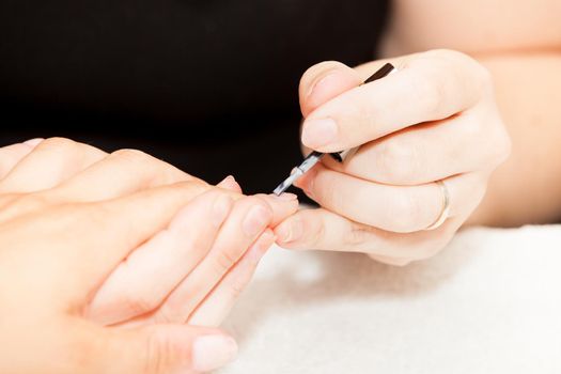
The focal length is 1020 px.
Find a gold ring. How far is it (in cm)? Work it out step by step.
Position in the image: (445, 206)
Edge pixels: (437, 228), (443, 182)
Size in the image = √((443 - 437)² + (228 - 182)²) = 46 px
Actual size ≈ 1.8 cm
Depth = focal length · actual size / size in the image = 1020 · 1.8 / 46 = 39.9 cm
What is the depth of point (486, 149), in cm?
39.0
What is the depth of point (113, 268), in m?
0.325
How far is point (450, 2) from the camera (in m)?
0.464
